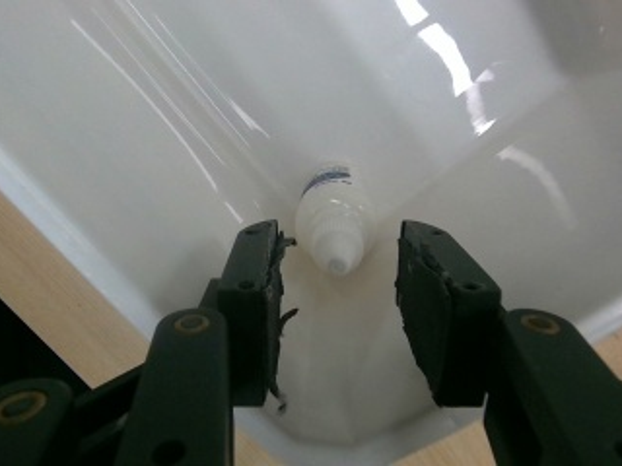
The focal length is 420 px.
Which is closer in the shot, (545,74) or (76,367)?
(545,74)

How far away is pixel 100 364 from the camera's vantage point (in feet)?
0.79

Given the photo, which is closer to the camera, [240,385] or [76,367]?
[240,385]

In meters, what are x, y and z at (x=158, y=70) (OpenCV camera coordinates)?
(-0.069, -0.074, 0.191)

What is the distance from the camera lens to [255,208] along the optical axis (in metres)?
0.21

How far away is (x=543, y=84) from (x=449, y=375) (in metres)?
0.16

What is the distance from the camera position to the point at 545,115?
0.578 ft

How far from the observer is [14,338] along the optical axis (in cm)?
35.0

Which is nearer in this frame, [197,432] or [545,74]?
[197,432]

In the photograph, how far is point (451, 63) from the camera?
183 mm

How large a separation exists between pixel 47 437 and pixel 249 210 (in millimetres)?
161

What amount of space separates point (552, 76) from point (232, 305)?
0.18 m

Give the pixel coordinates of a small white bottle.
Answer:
(335, 220)

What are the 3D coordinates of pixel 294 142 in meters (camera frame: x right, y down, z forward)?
(-0.008, -0.042, 0.197)

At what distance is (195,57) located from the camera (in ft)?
0.62

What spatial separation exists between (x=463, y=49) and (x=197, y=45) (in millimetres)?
116

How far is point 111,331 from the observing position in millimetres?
234

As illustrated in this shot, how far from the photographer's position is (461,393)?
0.08m
